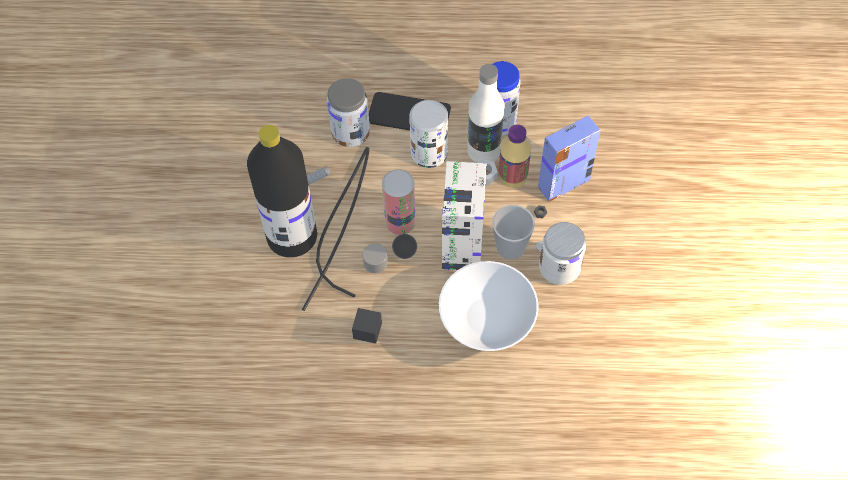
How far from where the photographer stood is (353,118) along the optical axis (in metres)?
2.004

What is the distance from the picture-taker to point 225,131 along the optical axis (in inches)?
82.86

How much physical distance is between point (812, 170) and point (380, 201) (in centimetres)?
76.6

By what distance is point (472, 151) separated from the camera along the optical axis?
2045mm

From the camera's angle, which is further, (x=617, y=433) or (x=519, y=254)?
(x=519, y=254)

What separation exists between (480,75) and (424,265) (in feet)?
1.100

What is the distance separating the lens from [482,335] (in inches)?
74.70

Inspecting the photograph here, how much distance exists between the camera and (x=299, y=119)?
6.941 ft

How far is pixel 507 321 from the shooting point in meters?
1.909

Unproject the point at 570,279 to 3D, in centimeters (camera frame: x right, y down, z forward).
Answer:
(24.4, 6.6, 192.9)

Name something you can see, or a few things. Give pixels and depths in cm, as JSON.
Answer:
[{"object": "cube", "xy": [367, 325], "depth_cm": 187.0}, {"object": "can", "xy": [429, 133], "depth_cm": 196.2}]

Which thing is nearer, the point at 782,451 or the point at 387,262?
the point at 782,451

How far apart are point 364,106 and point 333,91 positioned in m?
0.059

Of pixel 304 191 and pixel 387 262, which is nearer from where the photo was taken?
pixel 304 191

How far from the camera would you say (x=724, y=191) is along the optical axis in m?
2.031

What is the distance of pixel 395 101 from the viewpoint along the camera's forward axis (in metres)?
2.123

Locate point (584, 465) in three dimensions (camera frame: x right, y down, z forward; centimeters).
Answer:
(24.9, 34.9, 179.3)

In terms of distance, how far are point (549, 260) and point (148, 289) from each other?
67.3 cm
